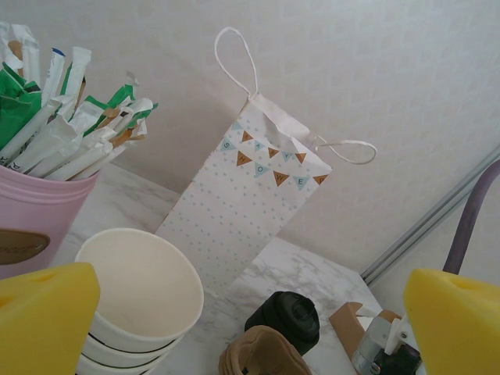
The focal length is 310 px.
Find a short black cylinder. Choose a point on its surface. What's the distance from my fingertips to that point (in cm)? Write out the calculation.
Where the fingertips would meet: pixel (251, 281), depth: about 9.5 cm
Short black cylinder: pixel (287, 316), depth: about 41.1 cm
Ahead = object depth - fingertip depth = 41.1 - 9.5 = 31.6 cm
Right of the fingertips: about 5.2 cm
Down from the fingertips: about 14.6 cm
Straight-line distance = sqrt(ahead^2 + right^2 + down^2) = sqrt(31.6^2 + 5.2^2 + 14.6^2) = 35.2 cm
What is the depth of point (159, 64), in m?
0.528
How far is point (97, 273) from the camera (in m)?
0.212
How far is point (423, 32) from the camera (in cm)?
58.9
